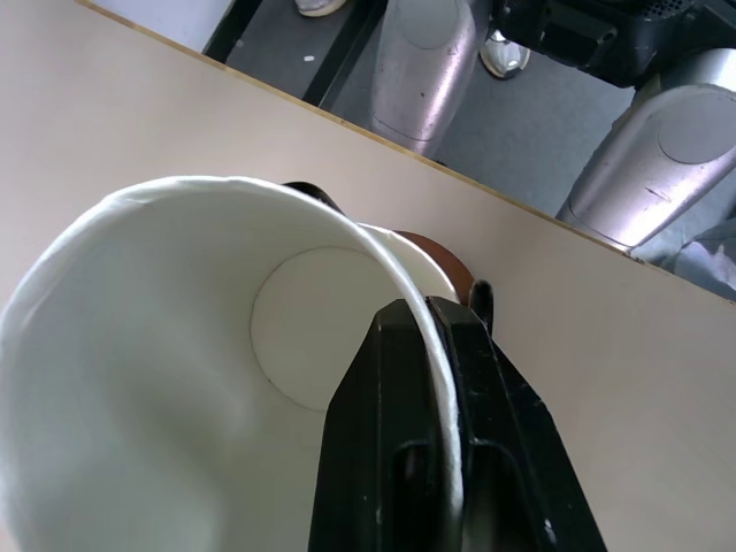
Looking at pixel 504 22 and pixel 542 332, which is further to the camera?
pixel 504 22

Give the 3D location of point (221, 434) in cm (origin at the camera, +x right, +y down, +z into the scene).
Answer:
(-3.9, 4.2, 12.0)

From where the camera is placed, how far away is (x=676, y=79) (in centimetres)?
34.0

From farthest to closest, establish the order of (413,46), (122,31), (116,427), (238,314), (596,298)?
(413,46)
(122,31)
(596,298)
(238,314)
(116,427)

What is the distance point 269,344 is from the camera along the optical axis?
142 mm

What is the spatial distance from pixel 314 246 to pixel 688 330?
0.710ft

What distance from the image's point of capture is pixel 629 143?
377mm

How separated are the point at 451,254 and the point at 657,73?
258mm

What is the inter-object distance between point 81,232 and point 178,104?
0.854 ft

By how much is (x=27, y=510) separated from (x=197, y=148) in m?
0.25

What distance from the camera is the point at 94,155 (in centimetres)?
30.2

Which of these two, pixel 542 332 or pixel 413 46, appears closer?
pixel 542 332

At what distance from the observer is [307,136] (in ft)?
0.91

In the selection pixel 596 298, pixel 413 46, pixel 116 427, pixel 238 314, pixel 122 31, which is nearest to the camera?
pixel 116 427

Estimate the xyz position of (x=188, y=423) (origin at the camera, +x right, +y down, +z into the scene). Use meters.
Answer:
(-0.045, 0.036, 0.112)

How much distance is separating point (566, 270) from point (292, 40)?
91.4cm

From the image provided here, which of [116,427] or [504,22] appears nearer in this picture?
[116,427]

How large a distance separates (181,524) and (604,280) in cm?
23.0

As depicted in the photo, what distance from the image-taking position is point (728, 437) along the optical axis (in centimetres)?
23.0

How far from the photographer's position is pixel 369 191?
0.875 ft

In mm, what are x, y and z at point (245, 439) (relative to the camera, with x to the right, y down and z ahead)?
(-34, 45, 124)

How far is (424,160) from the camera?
26.4 centimetres

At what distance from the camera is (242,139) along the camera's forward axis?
283 millimetres
